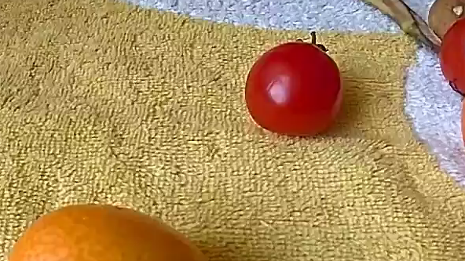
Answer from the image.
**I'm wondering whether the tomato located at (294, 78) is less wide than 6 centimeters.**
yes

